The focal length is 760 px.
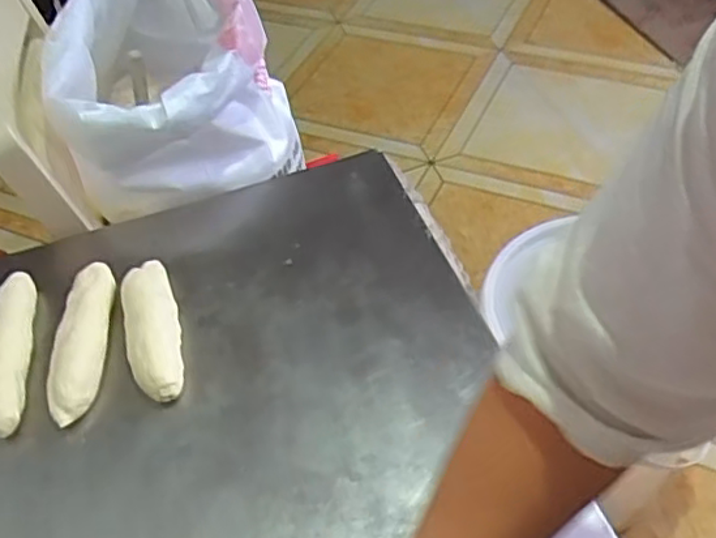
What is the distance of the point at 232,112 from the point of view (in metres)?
0.824

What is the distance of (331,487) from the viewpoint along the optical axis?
0.554 m

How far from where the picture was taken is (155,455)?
58.3 centimetres

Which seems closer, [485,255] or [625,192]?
[625,192]

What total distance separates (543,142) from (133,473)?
5.175ft

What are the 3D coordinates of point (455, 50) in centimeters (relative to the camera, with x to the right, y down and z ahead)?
(29.4, -65.6, 227.6)

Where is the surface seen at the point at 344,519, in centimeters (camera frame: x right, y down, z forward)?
(-0.9, 17.7, 53.6)

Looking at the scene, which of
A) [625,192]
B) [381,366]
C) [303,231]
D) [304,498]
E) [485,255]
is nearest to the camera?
[625,192]

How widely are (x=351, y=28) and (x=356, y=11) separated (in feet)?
0.313

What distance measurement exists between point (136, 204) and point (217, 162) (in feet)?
0.396

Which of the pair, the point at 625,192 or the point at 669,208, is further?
the point at 625,192

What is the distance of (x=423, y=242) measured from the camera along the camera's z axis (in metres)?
0.705

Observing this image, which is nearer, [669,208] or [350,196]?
[669,208]

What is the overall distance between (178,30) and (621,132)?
4.250ft

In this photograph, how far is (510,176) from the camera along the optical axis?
1.887 meters

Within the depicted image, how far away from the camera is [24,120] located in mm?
846

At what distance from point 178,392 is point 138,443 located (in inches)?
1.92

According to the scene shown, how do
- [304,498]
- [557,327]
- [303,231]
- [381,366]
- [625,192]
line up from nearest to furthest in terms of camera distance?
[625,192]
[557,327]
[304,498]
[381,366]
[303,231]

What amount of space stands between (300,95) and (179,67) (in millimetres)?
1149

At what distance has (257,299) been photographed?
683mm

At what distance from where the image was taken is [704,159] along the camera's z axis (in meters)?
0.259

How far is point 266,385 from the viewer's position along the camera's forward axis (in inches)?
24.28

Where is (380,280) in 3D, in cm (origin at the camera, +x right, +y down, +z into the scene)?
(2.0, 1.0, 67.8)
